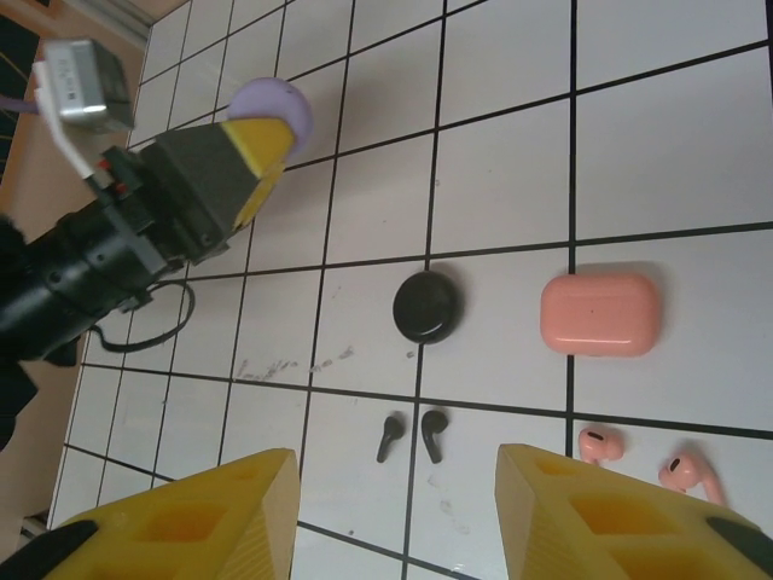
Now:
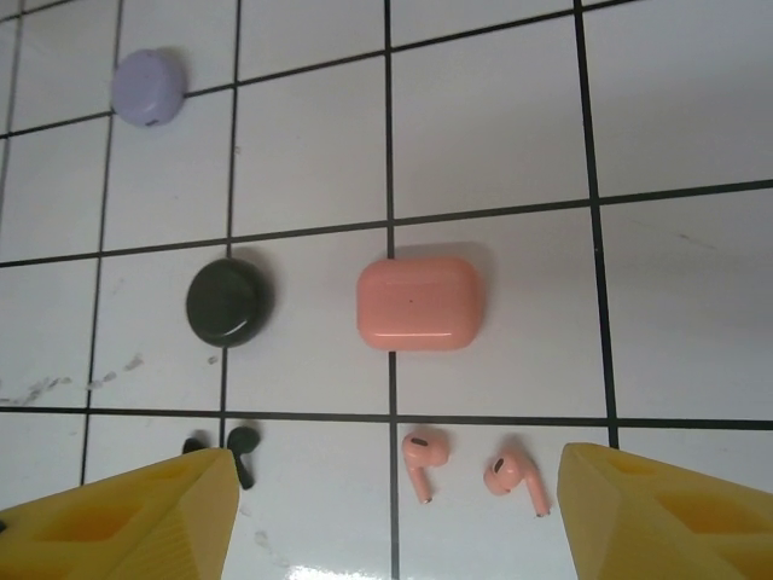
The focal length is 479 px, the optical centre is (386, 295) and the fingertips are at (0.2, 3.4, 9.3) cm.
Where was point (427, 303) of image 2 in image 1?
[607, 313]
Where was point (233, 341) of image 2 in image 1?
[430, 339]
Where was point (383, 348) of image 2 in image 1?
[563, 351]
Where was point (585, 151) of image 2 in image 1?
out of view
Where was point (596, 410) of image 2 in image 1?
out of view
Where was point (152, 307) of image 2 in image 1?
[363, 309]
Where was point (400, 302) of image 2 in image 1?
[581, 312]
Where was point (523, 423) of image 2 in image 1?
[700, 430]
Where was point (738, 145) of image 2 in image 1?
out of view
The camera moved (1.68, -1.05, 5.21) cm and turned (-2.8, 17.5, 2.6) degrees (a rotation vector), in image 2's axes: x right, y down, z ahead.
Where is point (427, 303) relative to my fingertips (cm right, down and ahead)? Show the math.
In image 1: (607, 313)
Lens distortion: small, but there's too little parallax to triangulate reliably
Estimated depth ~ 21.8 cm
Right of the camera = (x - centre x) * depth / focal length = (427 - 386) * 21.8 / 479 = 1.9 cm
Down from the camera = (y - centre y) * depth / focal length = (303 - 295) * 21.8 / 479 = 0.4 cm
Offset = (right, down, depth) - fingertips = (1.9, 0.4, 21.8) - (0.2, 3.4, 9.3) = (1.7, -3.0, 12.5) cm
Would the fingertips close on that exact spot? no
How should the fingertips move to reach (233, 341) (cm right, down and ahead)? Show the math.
In image 1: (430, 339)
Lens distortion: small
Corrected for the turn = (430, 339) rotated by (2.8, -17.5, -2.6) degrees = (284, 317)
Shift in x = 284 - 233 = 51 px
Pixels from centre = 284 - 386 = -102 px
Depth = (focal length * move right - pixels from centre * move ahead) / shift = (479 * 1.68 - (-102) * 5.21) / 51 = (804.72 - (-531.42)) / 51 = 1336.14 / 51 = 26.2 cm
Right of the camera = (x - centre x) * depth / focal length = (233 - 386) * 26.2 / 479 = -8.4 cm
Down from the camera = (y - centre y) * depth / focal length = (341 - 295) * 26.2 / 479 = 2.5 cm
Offset = (right, down, depth) - fingertips = (-8.4, 2.5, 26.2) - (0.2, 3.4, 9.3) = (-8.6, -0.9, 16.9) cm
Would the fingertips close on that exact spot? no
